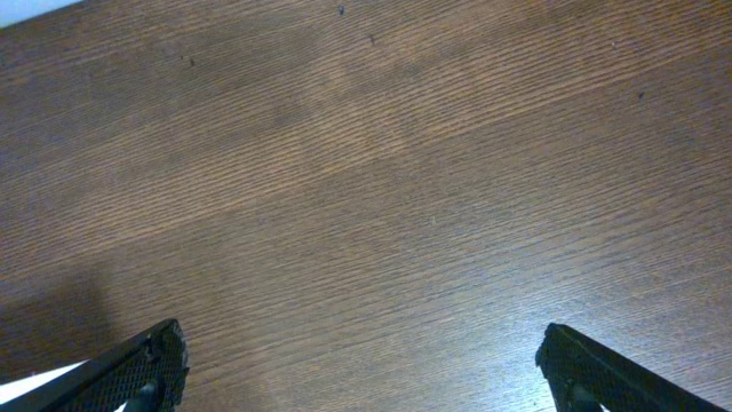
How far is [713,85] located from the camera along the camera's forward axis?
217mm

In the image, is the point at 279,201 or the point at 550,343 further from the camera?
the point at 279,201

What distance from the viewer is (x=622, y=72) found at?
0.714 ft

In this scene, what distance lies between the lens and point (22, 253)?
0.751 ft

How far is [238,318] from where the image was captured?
227 mm

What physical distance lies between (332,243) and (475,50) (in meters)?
0.14

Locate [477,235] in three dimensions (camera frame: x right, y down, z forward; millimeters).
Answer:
(69, 18, 222)

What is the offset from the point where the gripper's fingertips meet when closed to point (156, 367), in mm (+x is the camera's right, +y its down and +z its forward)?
(-45, 1, -13)

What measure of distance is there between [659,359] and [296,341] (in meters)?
0.22

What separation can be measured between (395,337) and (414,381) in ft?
0.10

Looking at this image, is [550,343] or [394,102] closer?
[550,343]

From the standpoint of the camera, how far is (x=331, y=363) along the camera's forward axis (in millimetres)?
227

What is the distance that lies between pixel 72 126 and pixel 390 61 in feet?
0.65

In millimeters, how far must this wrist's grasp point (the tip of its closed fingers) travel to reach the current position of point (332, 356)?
146

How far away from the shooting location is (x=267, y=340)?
228 millimetres

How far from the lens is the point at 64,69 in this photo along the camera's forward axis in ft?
0.74

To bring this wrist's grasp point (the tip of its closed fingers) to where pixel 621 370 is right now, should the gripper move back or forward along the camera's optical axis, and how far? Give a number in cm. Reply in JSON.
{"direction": "back", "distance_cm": 2.6}

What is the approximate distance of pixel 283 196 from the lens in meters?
0.22

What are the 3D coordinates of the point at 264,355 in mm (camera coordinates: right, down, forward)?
(-60, 93, 228)

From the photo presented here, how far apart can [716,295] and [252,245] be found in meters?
0.28

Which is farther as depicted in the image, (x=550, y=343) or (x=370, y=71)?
(x=370, y=71)

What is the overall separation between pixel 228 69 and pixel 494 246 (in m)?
0.19

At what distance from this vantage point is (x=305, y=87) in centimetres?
22.2

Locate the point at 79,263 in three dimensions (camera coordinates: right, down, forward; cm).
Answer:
(-17.6, 3.7, 22.8)

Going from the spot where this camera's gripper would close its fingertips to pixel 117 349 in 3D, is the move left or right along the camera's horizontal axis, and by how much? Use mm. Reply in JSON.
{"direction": "left", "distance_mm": 49}
